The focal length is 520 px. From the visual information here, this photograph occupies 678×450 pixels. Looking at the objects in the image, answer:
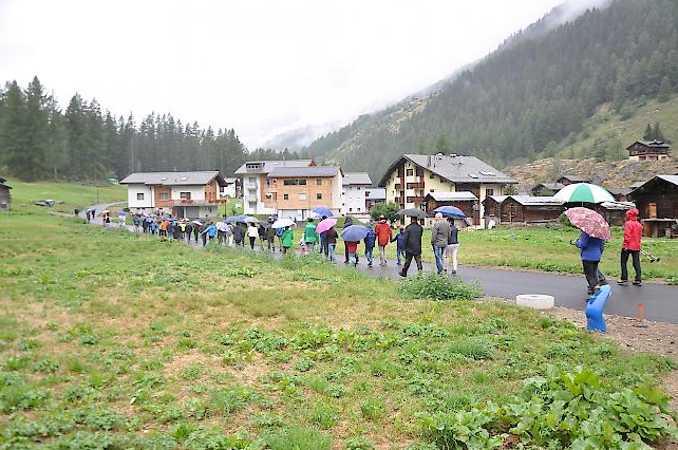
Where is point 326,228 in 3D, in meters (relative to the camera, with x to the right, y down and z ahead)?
(-0.50, 0.15, 21.52)

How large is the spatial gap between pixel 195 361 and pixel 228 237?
2561cm

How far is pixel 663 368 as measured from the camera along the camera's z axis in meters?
6.80

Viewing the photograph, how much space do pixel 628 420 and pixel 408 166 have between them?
211 feet

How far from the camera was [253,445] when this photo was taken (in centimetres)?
471

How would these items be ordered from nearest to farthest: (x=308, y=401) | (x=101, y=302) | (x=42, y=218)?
(x=308, y=401) < (x=101, y=302) < (x=42, y=218)

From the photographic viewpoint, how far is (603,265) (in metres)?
18.1

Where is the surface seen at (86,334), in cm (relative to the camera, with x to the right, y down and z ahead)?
(-431, 186, 891)

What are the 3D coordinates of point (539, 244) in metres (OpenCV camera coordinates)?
(11.69, 1.14, 30.46)

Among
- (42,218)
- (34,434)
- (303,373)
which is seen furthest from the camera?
(42,218)

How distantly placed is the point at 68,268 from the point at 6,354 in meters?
10.8

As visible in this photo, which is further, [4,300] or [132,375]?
[4,300]

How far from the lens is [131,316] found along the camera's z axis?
34.2ft

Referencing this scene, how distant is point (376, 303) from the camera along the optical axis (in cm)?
1145

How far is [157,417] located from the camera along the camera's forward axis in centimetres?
549

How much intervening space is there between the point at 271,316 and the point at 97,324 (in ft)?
10.6

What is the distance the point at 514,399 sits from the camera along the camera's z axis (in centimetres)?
554

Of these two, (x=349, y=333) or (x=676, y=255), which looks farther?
(x=676, y=255)

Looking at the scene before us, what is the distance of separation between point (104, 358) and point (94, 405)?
198 cm

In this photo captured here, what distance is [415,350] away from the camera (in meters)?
7.73

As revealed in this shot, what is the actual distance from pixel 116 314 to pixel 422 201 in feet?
182

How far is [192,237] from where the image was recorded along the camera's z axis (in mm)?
47030

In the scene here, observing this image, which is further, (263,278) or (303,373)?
(263,278)
